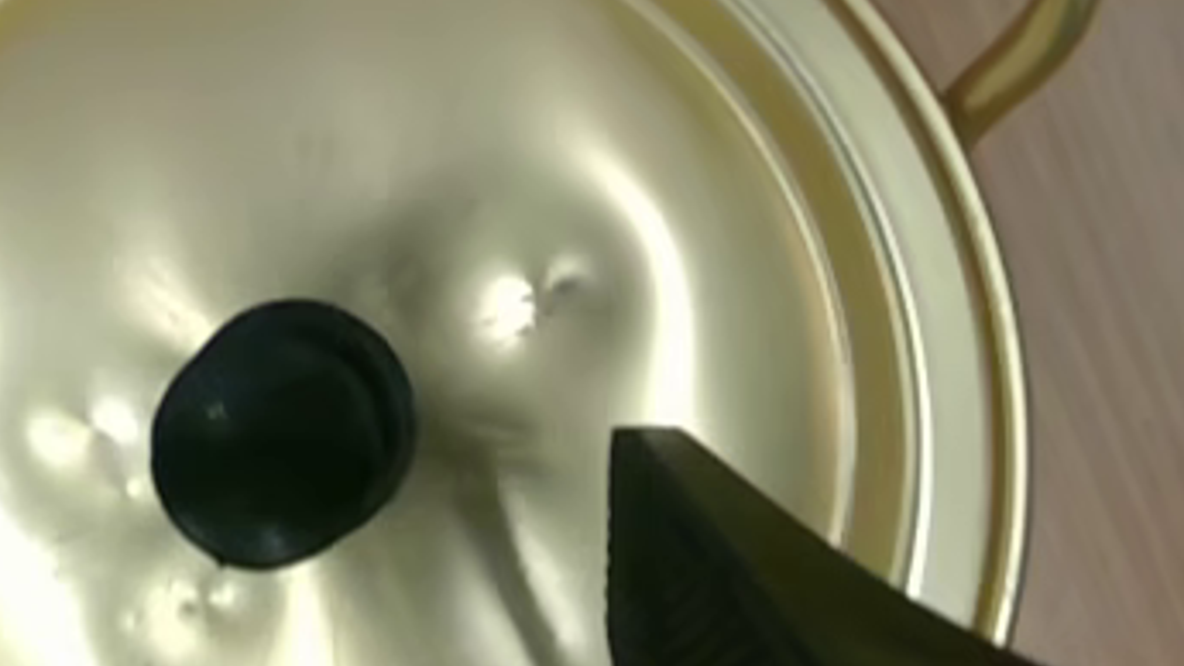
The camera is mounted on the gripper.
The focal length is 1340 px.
### Which one's further back, the black knob or the pot lid? Return JSON.
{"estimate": "pot lid"}

### How about the black knob, does it exceed 1 centimeter across? Return JSON.
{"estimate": true}

